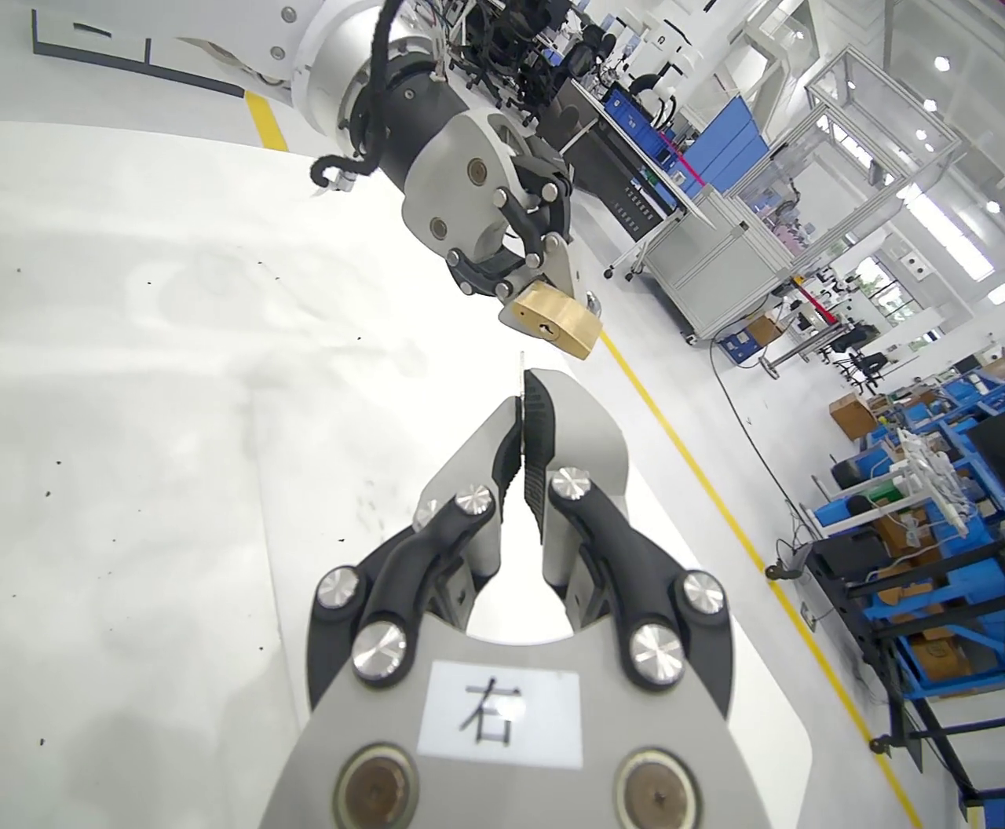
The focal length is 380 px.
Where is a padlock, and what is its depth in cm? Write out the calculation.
Location: (553, 322)
Edges: (516, 297), (597, 339)
Size in pixels = √((597 - 516)² + (339 - 297)²) = 91 px
True size ≈ 4.7 cm
Depth = focal length × true size / size in pixels = 380 × 4.7 / 91 = 19.6 cm
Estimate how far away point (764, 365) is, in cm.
365.0
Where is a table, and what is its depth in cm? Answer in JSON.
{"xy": [158, 409], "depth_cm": 25.7}
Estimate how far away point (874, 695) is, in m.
1.792
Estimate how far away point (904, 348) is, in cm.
451.7
